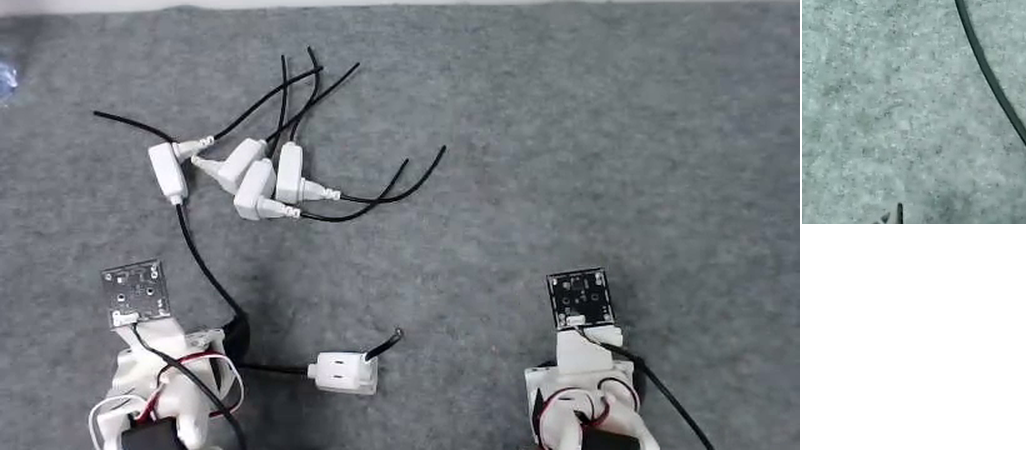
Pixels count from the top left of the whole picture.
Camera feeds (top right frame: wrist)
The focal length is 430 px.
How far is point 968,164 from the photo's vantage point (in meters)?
0.172

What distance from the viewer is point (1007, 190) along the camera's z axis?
0.167 m

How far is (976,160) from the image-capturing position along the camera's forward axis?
172 millimetres

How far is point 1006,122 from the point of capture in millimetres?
174

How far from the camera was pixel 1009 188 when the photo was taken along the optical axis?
0.548ft

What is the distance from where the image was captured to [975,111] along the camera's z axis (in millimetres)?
177

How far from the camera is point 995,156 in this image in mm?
171
